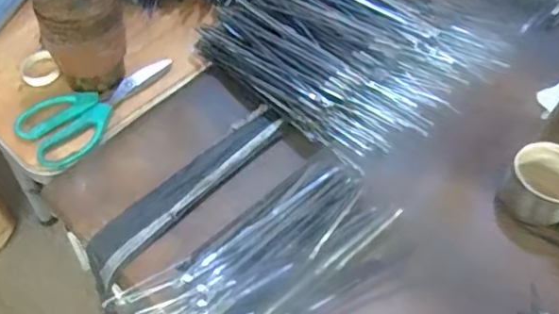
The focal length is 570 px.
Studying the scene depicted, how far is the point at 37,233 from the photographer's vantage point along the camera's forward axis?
115.1 centimetres

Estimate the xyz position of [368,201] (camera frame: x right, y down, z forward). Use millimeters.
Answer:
(76, 42, 529)

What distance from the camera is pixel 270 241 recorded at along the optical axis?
1.601 feet

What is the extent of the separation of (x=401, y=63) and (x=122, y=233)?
0.333 meters

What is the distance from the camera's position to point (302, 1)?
65.9 centimetres

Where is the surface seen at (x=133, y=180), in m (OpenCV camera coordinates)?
(-0.145, 0.024, 0.543)

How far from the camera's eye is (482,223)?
534 mm

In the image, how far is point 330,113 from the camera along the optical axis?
0.563 metres

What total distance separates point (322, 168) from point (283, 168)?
0.141 feet

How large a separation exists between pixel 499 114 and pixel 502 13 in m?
0.158

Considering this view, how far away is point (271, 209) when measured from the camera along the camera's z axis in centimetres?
50.9

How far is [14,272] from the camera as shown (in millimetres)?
1108

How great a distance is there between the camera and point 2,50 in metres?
0.659

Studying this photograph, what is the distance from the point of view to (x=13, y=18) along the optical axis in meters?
0.688

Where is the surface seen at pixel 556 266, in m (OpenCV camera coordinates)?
(0.229, 0.096, 0.521)
